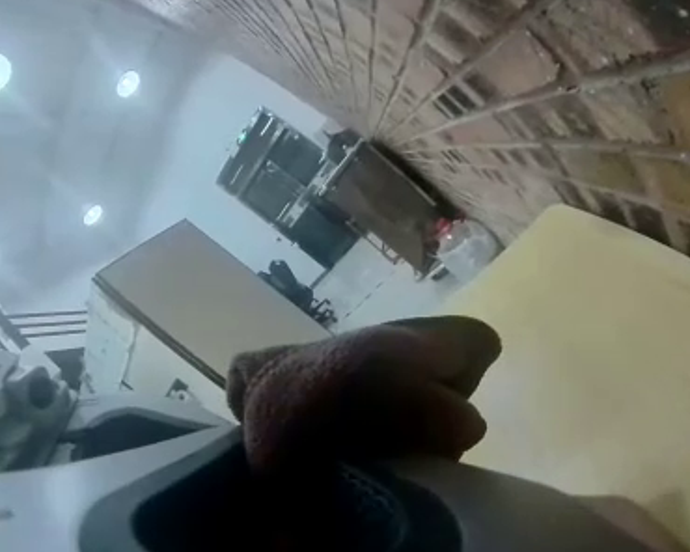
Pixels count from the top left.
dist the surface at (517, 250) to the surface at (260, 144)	5324mm
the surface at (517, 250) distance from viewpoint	397mm
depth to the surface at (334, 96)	1326mm
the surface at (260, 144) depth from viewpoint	4809mm
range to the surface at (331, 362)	84mm
